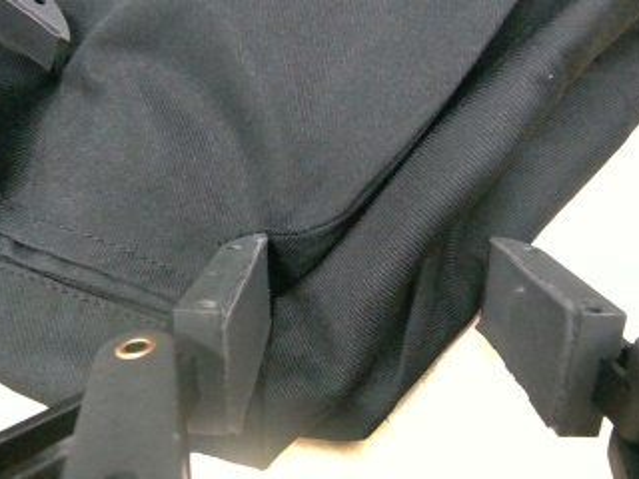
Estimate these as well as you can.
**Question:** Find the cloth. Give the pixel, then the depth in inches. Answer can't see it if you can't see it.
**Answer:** (316, 100), 4.0 inches

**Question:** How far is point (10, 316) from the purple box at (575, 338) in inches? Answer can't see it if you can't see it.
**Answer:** can't see it

